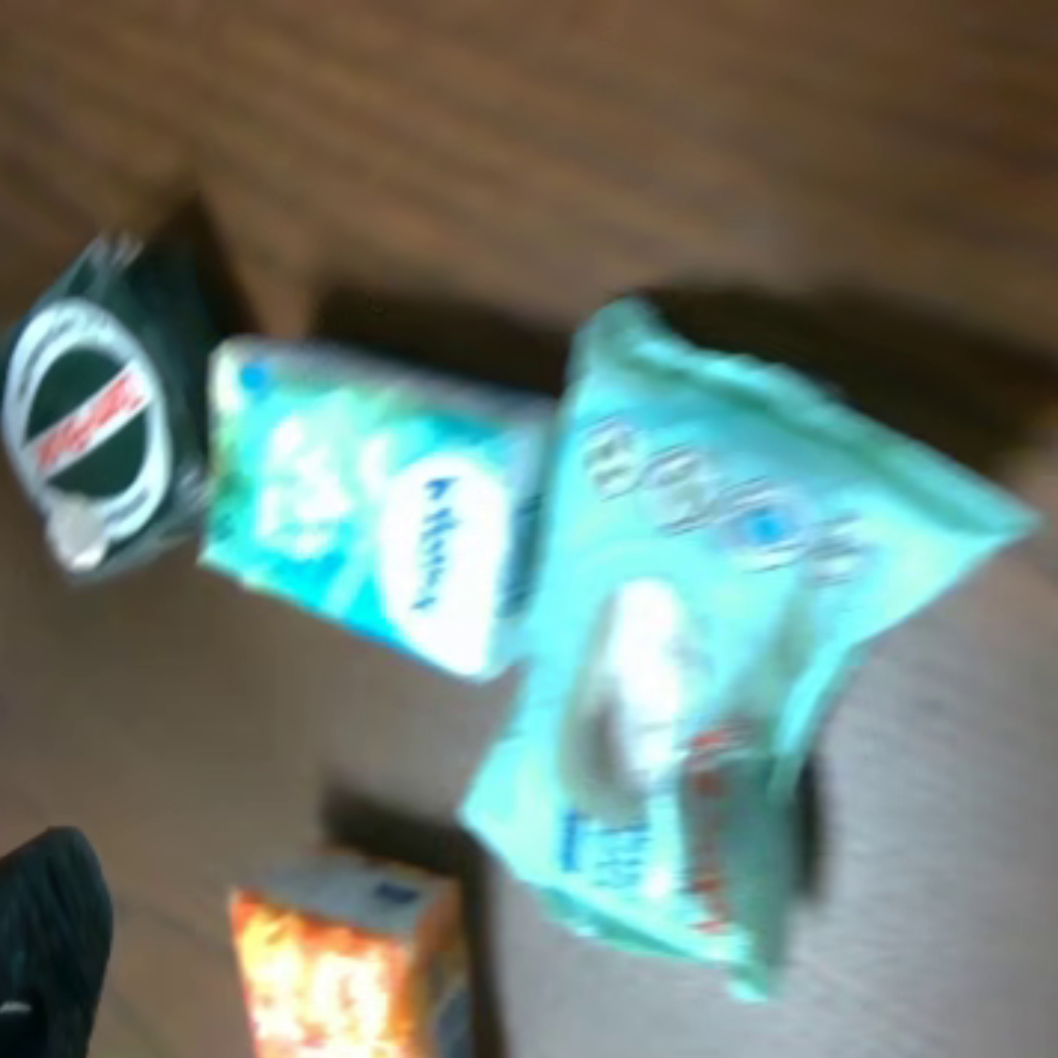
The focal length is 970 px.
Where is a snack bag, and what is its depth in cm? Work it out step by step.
Location: (349, 925)
Edges: (239, 961), (465, 961)
Size in pixels = 465 - 239 = 226 px
Actual size ≈ 5.3 cm
Depth = focal length * actual size / size in pixels = 970 * 5.3 / 226 = 22.7 cm
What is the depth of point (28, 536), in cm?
27.7
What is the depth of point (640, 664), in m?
0.16
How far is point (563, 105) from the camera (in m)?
0.18
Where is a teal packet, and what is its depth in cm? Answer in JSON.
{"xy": [759, 524], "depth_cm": 14.9}
